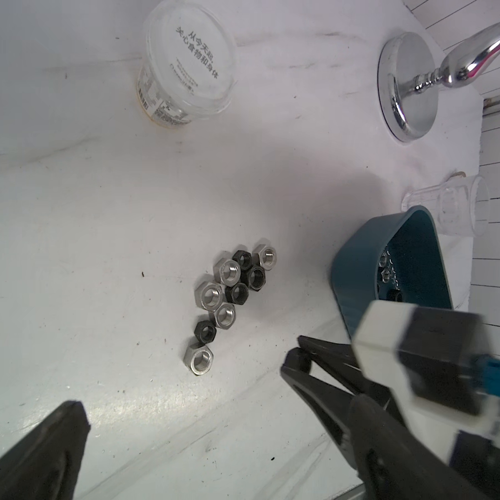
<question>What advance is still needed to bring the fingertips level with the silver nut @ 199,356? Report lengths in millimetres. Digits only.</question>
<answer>131</answer>
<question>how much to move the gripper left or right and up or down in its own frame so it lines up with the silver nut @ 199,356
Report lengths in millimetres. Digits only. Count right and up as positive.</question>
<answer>-8, -113</answer>
